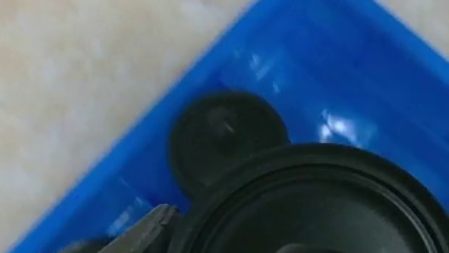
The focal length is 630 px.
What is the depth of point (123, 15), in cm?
44.7
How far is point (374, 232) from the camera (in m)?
0.121
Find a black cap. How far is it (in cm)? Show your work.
Location: (228, 127)
Edges: (169, 163), (269, 105)
Size in the image = sqrt((269 - 169)^2 + (163 - 105)^2) = 116 px
Physical size ≈ 5.7 cm
Distance = focal length * physical size / size in the image = 630 * 5.7 / 116 = 31.0 cm
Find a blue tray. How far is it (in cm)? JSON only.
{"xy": [318, 51], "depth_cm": 44.5}
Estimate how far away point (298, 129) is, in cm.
43.4
